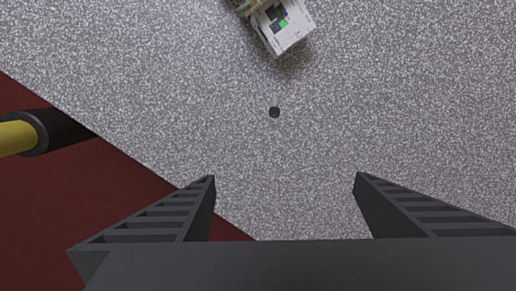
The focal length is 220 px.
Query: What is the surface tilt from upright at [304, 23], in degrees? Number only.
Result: 90
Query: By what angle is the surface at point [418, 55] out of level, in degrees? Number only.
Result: 0
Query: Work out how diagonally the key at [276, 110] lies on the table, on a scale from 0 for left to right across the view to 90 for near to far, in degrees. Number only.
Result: 90
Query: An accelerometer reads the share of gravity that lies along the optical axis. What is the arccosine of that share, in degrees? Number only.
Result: 15
